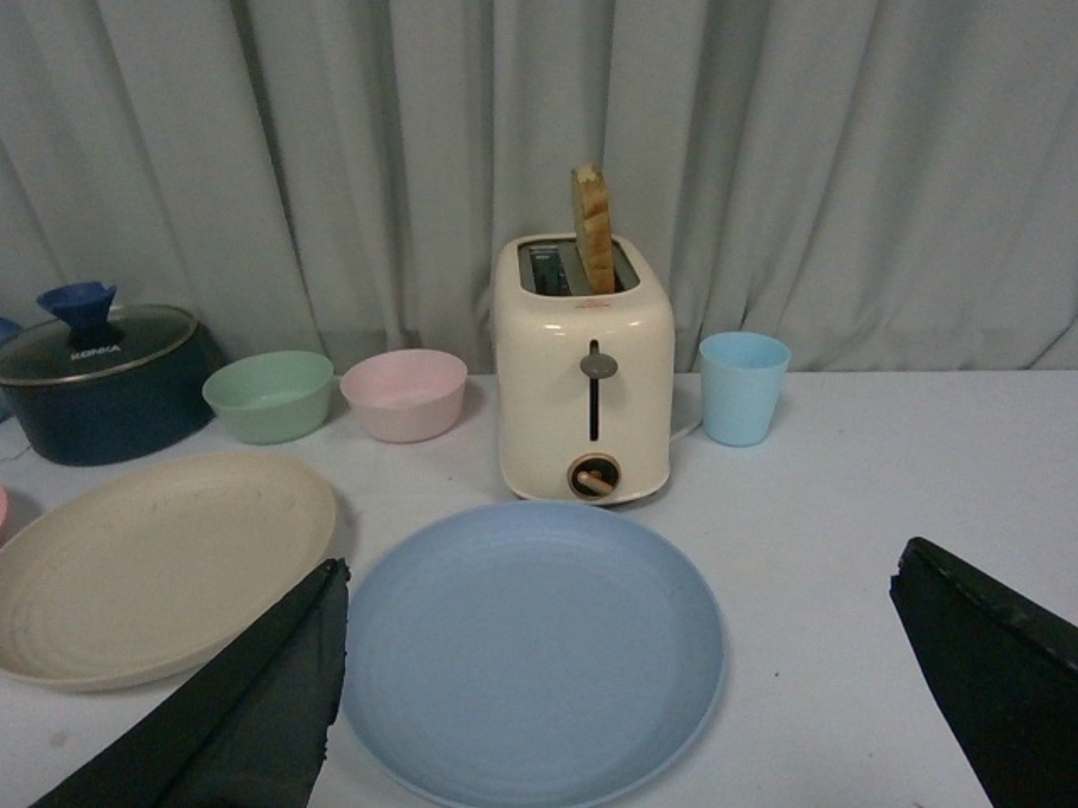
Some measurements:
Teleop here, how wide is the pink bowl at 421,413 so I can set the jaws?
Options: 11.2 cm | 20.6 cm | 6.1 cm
11.2 cm
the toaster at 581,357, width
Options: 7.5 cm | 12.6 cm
12.6 cm
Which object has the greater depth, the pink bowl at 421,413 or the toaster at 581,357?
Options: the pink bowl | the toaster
the pink bowl
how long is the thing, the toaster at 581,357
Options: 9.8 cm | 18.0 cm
18.0 cm
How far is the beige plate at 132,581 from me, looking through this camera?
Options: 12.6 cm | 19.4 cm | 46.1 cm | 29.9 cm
46.1 cm
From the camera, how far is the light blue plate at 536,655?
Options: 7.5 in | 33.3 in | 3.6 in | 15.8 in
15.8 in
